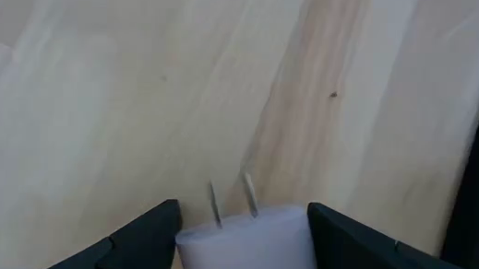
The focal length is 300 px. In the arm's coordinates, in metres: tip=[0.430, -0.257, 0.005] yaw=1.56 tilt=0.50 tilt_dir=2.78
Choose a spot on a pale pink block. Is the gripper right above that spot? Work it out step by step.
Pale pink block: at (252, 256)
Where the gripper would land: (240, 214)
Gap right in the image ≈ -0.003 m
Gap up in the image ≈ -0.011 m
Image right, in the arm's axes = (cos(yaw), sin(yaw)) = (cos(1.56), sin(1.56)) = (0.011, 1.000)
Image up, in the arm's axes = (-sin(yaw), cos(yaw)) = (-1.000, 0.011)
Move = gap right · image right + gap up · image up = -0.003 · (0.011, 1.000) + (-0.011) · (-1.000, 0.011) = (0.011, -0.003) m
Target = tip + move = (0.430, -0.257) + (0.011, -0.003) = (0.441, -0.260) m
Length of the move = √(0.011² + (-0.003)²) = 0.011 m
Lined up (within 0.02 m)? 0.011 < 0.02, so yes
